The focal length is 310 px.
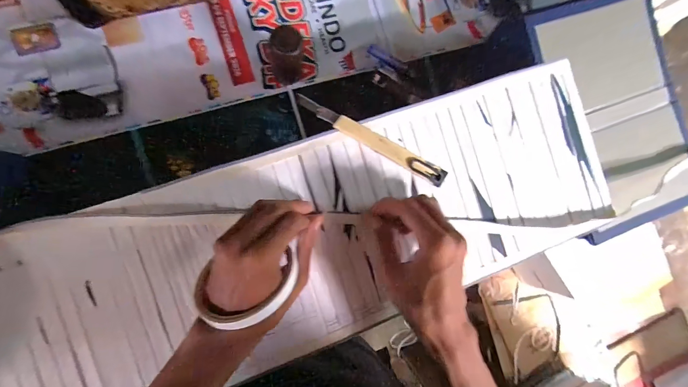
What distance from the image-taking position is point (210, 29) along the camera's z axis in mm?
440

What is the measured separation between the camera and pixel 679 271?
1.606 m

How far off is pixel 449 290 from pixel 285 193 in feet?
0.579

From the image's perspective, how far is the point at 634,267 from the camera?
4.143ft

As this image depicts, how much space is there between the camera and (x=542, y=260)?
1.074m

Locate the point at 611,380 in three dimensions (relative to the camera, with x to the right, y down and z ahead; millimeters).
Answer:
(1098, 766, 1288)

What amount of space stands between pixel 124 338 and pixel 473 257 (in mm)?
357

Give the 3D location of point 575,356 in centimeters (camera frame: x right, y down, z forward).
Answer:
(96.6, 67.9, 130.9)

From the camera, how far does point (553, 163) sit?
36.7 centimetres

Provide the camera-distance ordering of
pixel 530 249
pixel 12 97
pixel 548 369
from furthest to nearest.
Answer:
pixel 548 369, pixel 12 97, pixel 530 249

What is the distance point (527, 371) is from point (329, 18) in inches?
55.62

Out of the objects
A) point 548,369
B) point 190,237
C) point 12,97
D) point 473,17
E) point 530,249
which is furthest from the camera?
point 548,369

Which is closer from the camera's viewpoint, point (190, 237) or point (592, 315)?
point (190, 237)

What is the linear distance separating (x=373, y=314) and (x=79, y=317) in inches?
10.74

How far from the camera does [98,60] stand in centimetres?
41.8

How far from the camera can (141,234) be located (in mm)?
293

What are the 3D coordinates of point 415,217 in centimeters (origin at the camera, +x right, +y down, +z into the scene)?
(6.2, 2.1, 27.5)

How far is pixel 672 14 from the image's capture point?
1456mm

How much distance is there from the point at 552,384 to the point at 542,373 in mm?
44

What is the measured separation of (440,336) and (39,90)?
556 mm

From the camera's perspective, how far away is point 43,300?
28.2 centimetres

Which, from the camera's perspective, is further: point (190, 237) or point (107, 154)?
point (107, 154)

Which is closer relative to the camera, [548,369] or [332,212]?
[332,212]
